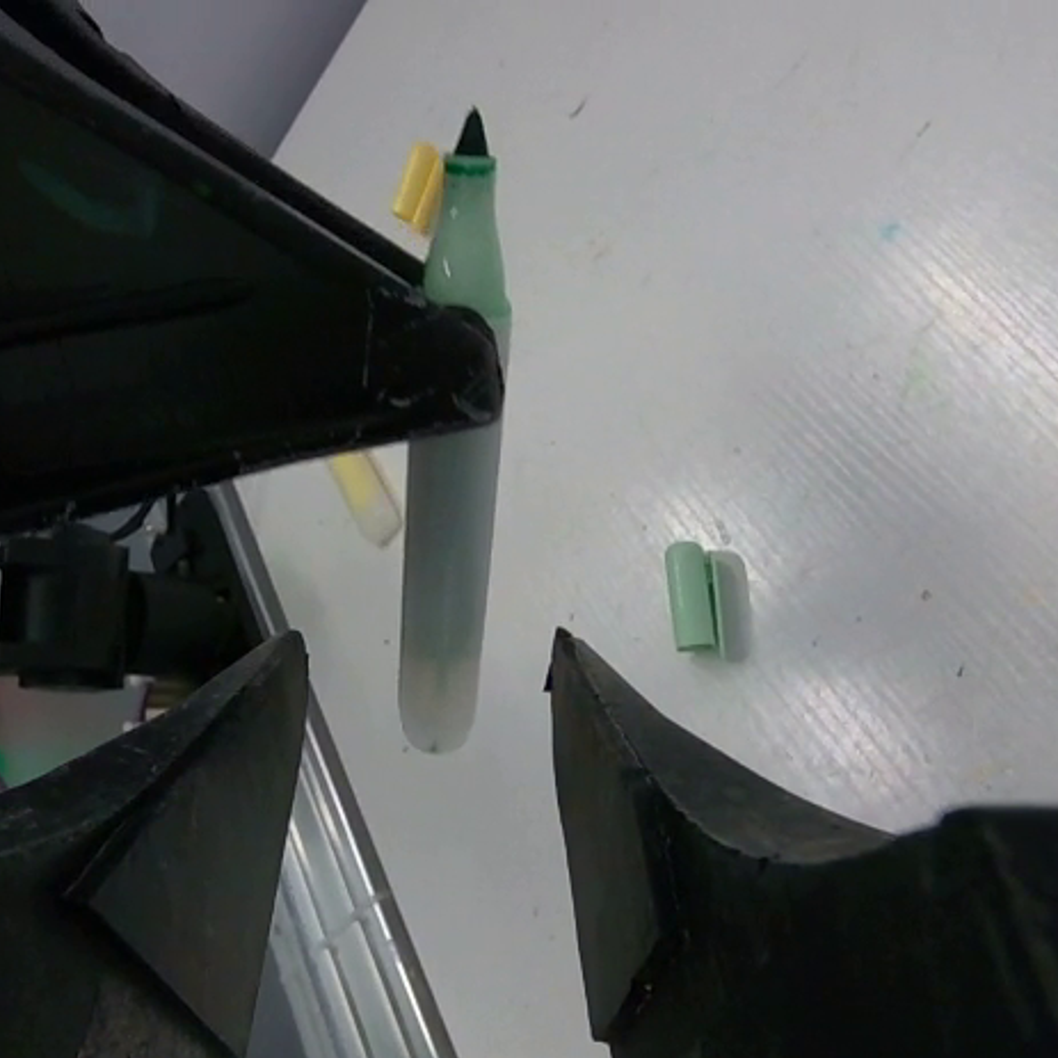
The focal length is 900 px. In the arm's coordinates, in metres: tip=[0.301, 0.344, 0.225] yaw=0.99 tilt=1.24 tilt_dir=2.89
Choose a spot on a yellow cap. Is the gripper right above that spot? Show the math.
Yellow cap: pixel (419, 188)
Spot straight below the gripper: (428, 655)
Gap right in the image ≈ -0.200 m
Gap up in the image ≈ 0.280 m
Image right, in the arm's axes = (cos(yaw), sin(yaw)) = (cos(0.99), sin(0.99)) = (0.549, 0.836)
Image up, in the arm's axes = (-sin(yaw), cos(yaw)) = (-0.836, 0.549)
Move = gap right · image right + gap up · image up = -0.200 · (0.549, 0.836) + 0.280 · (-0.836, 0.549) = (-0.344, -0.013) m
New position = tip + move = (0.301, 0.344) + (-0.344, -0.013) = (-0.043, 0.331) m
Distance to move = √((-0.344)² + (-0.013)²) = 0.344 m
Lined up (within 0.02 m)? 0.344 ≥ 0.02, so no
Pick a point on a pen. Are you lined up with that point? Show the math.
Pen: pixel (455, 506)
Spot straight below the gripper: (428, 655)
Gap right in the image ≈ 0.015 m
Gap up in the image ≈ 0.021 m
Image right, in the arm's axes = (cos(yaw), sin(yaw)) = (cos(0.99), sin(0.99)) = (0.549, 0.836)
Image up, in the arm's axes = (-sin(yaw), cos(yaw)) = (-0.836, 0.549)
Move = gap right · image right + gap up · image up = 0.015 · (0.549, 0.836) + 0.021 · (-0.836, 0.549) = (-0.009, 0.024) m
New position = tip + move = (0.301, 0.344) + (-0.009, 0.024) = (0.292, 0.368) m
Distance to move = √((-0.009)² + 0.024²) = 0.026 m
Lined up (within 0.02 m)? 0.026 ≥ 0.02, so no
